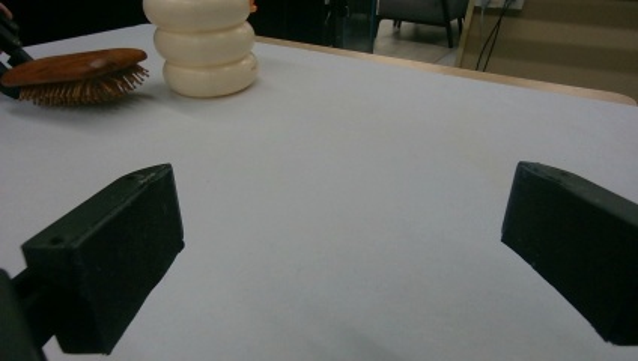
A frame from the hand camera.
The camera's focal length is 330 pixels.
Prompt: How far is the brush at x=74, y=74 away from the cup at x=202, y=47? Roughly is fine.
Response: roughly 11 centimeters

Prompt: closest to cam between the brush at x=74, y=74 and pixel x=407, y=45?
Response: the brush at x=74, y=74

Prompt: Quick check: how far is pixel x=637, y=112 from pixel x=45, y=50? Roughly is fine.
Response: roughly 76 centimeters

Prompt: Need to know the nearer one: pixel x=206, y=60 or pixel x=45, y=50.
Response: pixel x=206, y=60

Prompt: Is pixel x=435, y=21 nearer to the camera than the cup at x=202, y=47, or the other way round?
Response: the cup at x=202, y=47

